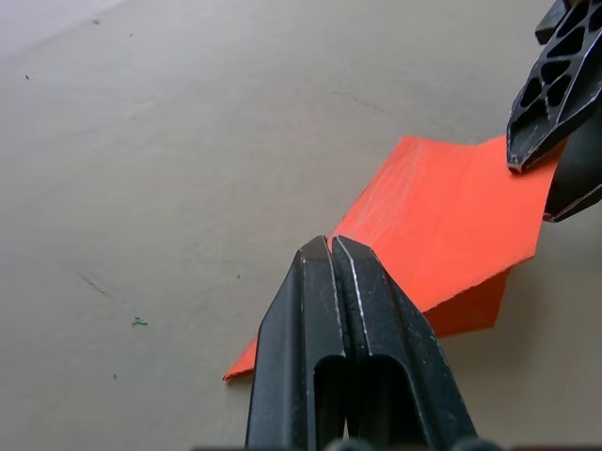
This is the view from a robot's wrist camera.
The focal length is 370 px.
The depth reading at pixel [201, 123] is 6.9 inches.
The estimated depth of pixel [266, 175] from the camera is 6.5 inches.
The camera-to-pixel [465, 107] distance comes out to 8.4 inches.
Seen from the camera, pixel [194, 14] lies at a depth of 8.8 inches.
